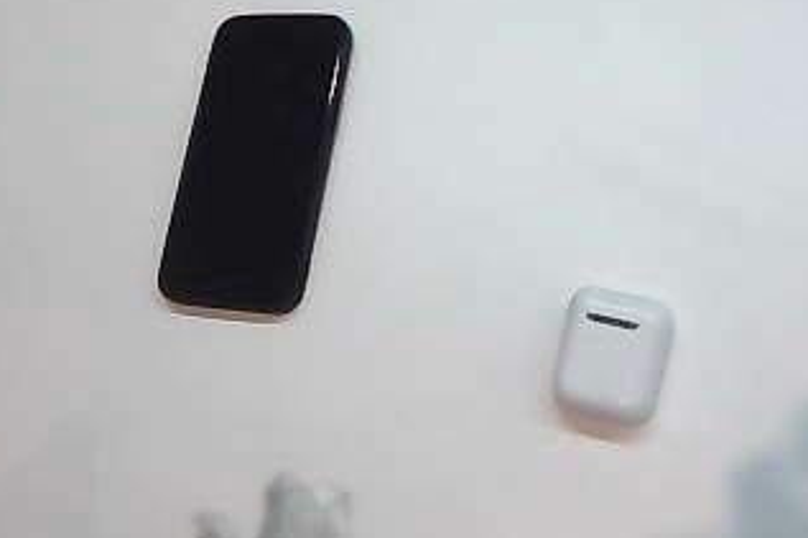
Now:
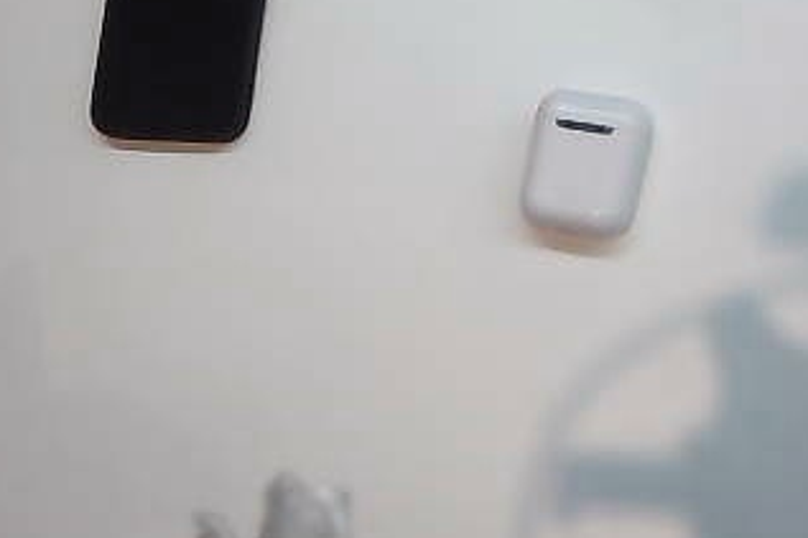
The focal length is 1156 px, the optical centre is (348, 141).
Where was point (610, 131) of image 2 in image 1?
[635, 327]
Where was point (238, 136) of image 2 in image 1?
[293, 308]
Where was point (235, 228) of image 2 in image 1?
[285, 394]
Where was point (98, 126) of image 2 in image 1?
[163, 291]
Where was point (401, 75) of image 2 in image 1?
[445, 263]
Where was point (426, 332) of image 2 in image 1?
[459, 504]
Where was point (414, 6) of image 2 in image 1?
[459, 202]
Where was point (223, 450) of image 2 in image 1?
out of view
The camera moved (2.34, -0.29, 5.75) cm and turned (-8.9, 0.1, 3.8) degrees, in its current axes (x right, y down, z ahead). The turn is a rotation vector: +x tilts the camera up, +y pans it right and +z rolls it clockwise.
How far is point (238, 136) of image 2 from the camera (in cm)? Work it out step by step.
In image 1: (293, 308)
Lens distortion: small
Without the rotation = (293, 308) rotated by (8.9, -0.1, -3.8) degrees = (297, 131)
Parallax in x = 297 - 238 = 59 px
Pixels from centre = 297 - 348 = -51 px
Depth = (focal length × move right - pixels from centre × move ahead) / parallax = (1156 × 2.34 - (-51) × 5.75) / 59 = (2705.04 - (-293.25)) / 59 = 2998.29 / 59 = 50.8 cm
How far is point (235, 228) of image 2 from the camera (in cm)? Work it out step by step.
In image 1: (285, 394)
Lens distortion: small
Without the rotation = (285, 394) rotated by (8.9, -0.1, -3.8) degrees = (295, 214)
Parallax in x = 295 - 235 = 60 px
Pixels from centre = 295 - 348 = -53 px
Depth = (focal length × move right - pixels from centre × move ahead) / parallax = (1156 × 2.34 - (-53) × 5.75) / 60 = (2705.04 - (-304.75)) / 60 = 3009.79 / 60 = 50.2 cm
